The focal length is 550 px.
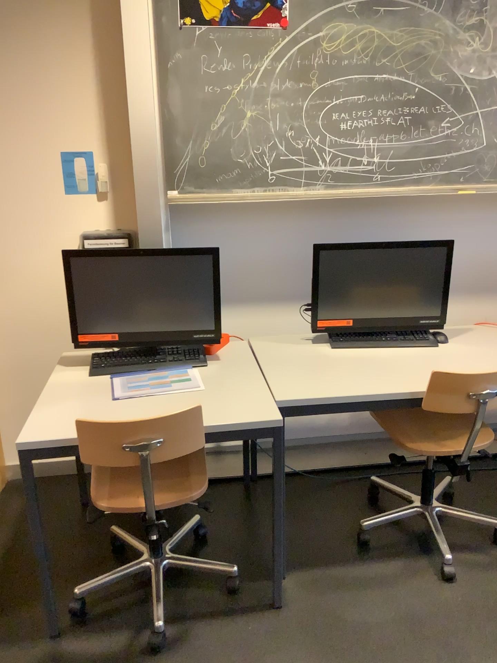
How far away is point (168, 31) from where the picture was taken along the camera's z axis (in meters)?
2.09

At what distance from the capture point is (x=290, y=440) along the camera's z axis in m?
2.81

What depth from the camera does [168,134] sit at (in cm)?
220

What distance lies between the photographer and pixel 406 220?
2.67m

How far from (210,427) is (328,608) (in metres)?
0.80

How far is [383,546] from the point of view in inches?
86.0

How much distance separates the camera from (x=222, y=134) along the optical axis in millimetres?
2221

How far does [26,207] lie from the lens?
2.43 meters

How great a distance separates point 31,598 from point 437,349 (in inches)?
72.3

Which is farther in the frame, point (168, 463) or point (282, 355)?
point (282, 355)

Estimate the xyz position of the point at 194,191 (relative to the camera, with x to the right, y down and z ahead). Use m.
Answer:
(-0.22, -0.55, 2.29)

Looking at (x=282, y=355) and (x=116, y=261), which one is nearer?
(x=116, y=261)

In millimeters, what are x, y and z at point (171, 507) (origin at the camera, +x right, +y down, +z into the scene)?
(-284, 679, 2043)

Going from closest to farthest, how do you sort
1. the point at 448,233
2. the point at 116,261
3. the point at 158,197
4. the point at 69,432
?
the point at 69,432 → the point at 116,261 → the point at 158,197 → the point at 448,233

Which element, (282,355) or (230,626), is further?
(282,355)

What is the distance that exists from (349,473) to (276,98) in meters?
1.74

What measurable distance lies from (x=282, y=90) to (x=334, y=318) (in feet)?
3.13

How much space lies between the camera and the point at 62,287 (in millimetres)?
2557

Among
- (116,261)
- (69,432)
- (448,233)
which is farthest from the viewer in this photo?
(448,233)

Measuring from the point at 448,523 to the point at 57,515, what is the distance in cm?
167

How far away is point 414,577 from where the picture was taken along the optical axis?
2.03 metres

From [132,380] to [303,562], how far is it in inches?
38.1

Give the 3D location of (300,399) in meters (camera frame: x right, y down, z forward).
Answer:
(0.18, 0.26, 1.89)
